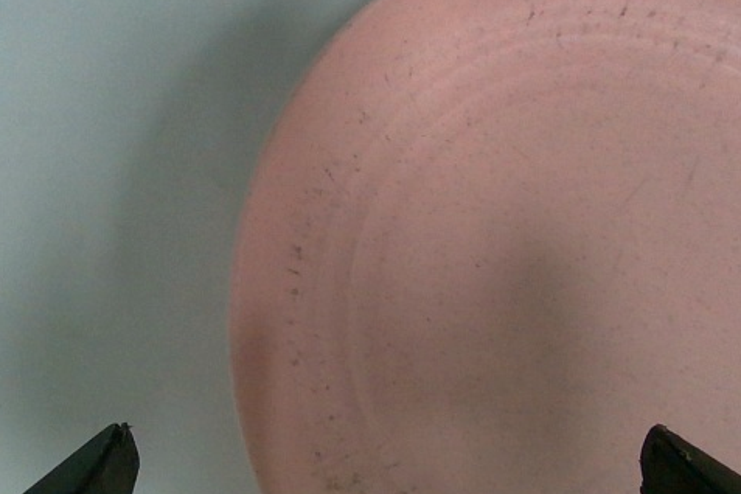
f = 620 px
* **the pink plate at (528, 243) left-right offset from the jaws (cm; count right as positive):** 5.3
* **the pink plate ahead of fingertips along the gripper's pointing direction (cm):** 8.9
